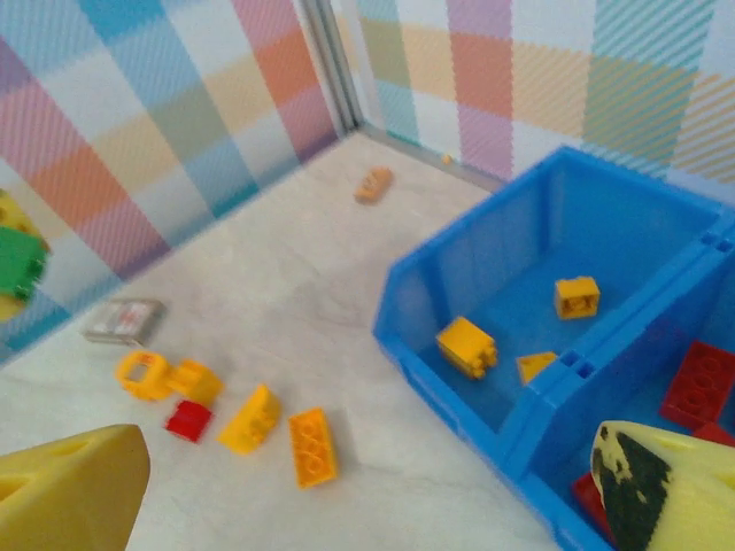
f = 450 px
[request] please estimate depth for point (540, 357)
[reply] 38.2 cm
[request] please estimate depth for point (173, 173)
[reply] 67.2 cm
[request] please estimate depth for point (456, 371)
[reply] 40.6 cm
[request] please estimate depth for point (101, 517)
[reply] 7.9 cm
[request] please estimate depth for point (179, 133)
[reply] 64.9 cm
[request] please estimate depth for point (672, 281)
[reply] 28.9 cm
